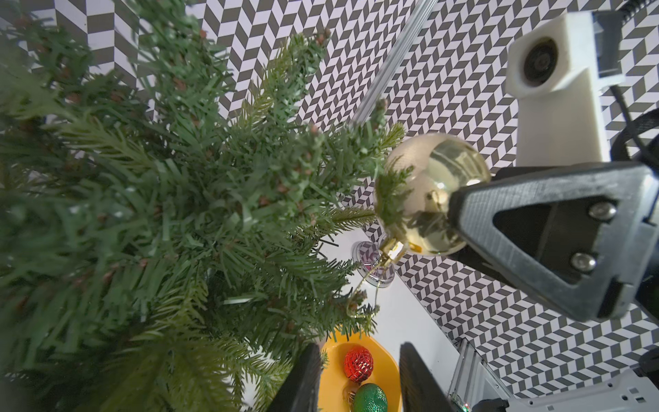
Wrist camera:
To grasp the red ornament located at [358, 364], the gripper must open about 5 cm.
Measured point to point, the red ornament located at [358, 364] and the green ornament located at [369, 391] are 4 cm apart.
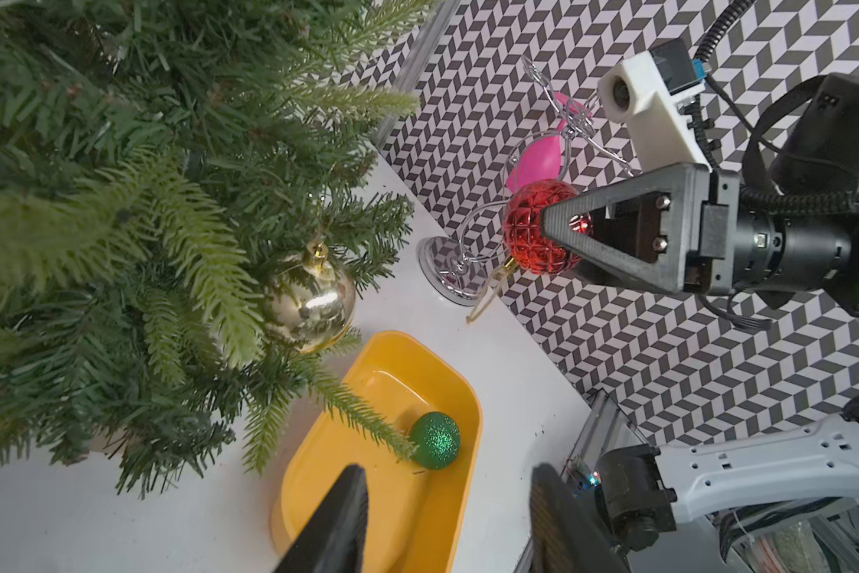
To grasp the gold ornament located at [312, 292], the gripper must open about 5 cm.
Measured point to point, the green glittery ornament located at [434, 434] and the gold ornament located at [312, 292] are 30 cm apart.
